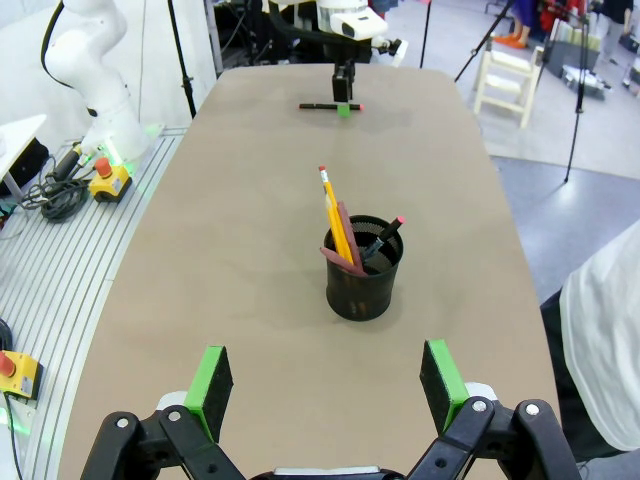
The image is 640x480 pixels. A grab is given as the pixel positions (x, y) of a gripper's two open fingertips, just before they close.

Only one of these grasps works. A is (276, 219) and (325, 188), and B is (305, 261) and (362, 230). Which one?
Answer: B

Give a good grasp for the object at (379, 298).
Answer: [[313, 266], [357, 225]]

